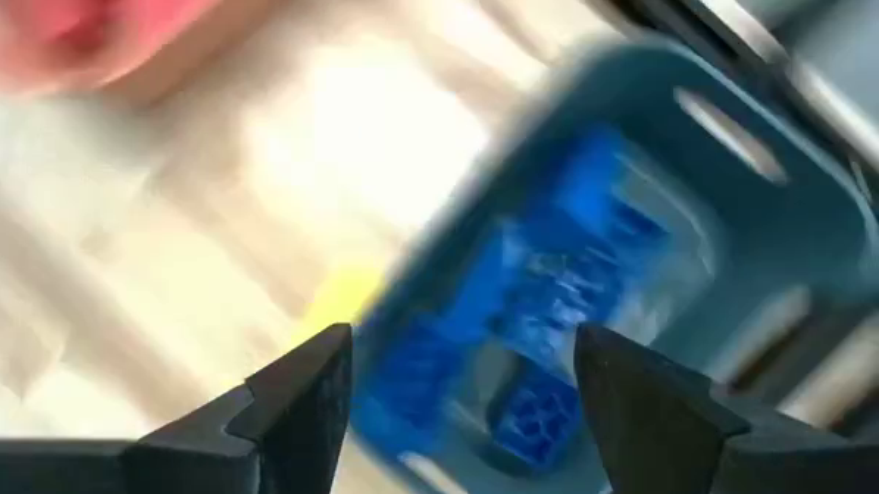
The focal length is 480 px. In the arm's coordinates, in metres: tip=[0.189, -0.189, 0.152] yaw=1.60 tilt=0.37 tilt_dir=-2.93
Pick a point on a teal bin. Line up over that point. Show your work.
Teal bin: pixel (769, 210)
Spot straight below the gripper: (454, 304)
Error right in the picture ~ 0.153 m
Error up in the picture ~ 0.047 m
Picture right, in the arm's axes = (cos(yaw), sin(yaw)) = (cos(1.60), sin(1.60)) = (-0.029, 1.000)
Picture up, in the arm's axes = (-sin(yaw), cos(yaw)) = (-1.000, -0.029)
Move = error right * picture right + error up * picture up = 0.153 * (-0.029, 1.000) + 0.047 * (-1.000, -0.029) = (-0.051, 0.152) m
Target = tip + move = (0.189, -0.189) + (-0.051, 0.152) = (0.138, -0.037) m
Distance to move = sqrt((-0.051)**2 + 0.152**2) = 0.160 m
Lined up to begin with (within 0.02 m)? 0.160 >= 0.02, so no
